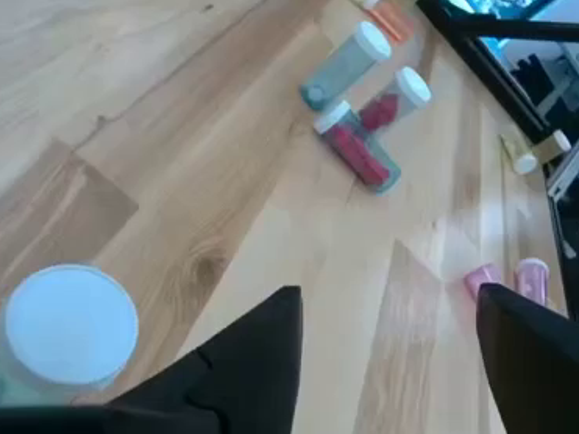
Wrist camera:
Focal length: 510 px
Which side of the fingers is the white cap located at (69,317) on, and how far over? 6.6 cm to the left
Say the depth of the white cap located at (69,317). about 10.3 cm
